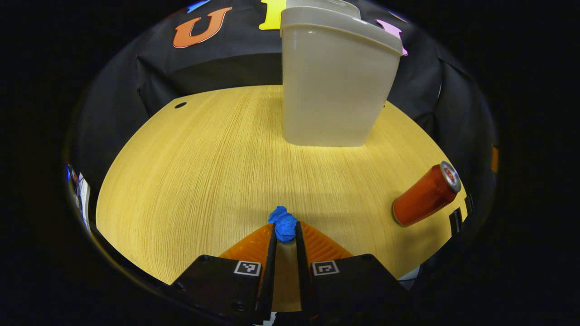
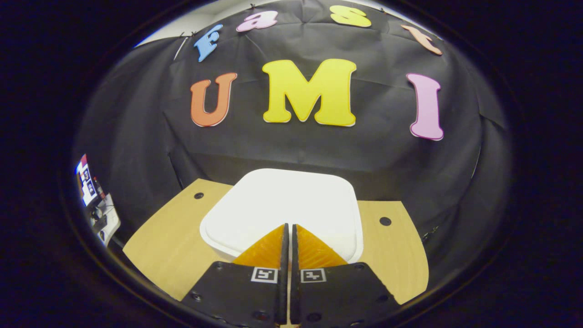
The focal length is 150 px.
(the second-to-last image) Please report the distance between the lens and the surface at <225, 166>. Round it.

20 cm

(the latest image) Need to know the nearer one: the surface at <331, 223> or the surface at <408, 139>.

the surface at <331, 223>

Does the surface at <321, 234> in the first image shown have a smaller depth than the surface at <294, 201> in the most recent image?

yes

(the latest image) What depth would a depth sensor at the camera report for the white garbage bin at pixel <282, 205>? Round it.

22 cm

